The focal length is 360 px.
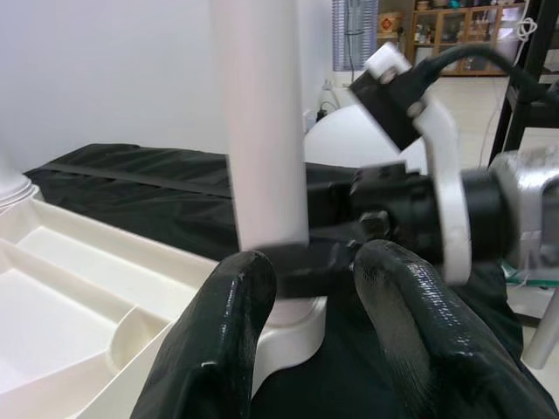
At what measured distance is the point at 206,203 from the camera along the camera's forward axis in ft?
1.30

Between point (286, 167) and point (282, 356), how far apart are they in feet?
0.37

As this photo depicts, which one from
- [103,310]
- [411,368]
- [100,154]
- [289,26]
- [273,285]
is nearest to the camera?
[411,368]

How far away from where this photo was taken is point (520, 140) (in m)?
0.75

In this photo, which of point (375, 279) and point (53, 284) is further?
point (53, 284)

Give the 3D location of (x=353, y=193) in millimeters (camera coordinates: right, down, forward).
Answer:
(35, -8, 176)

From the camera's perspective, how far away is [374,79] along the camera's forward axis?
0.16 metres

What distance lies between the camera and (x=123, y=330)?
0.23 m

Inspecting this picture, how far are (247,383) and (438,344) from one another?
0.123ft

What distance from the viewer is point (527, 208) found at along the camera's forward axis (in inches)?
5.98

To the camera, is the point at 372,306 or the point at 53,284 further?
the point at 53,284

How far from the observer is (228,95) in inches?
5.93

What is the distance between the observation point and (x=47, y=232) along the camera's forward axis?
357 millimetres

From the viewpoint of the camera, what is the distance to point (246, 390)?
0.228 feet

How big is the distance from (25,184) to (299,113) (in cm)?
35.9

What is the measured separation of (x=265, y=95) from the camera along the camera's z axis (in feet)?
0.48

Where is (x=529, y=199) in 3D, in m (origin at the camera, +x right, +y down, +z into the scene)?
(0.106, -0.005, 0.151)

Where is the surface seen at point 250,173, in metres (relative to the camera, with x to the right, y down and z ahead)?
(-0.014, -0.016, 0.156)

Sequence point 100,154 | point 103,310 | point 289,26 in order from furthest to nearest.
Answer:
point 100,154
point 103,310
point 289,26

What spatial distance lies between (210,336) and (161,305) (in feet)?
0.70

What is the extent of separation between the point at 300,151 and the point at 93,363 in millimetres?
176

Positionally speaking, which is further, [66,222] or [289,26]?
[66,222]
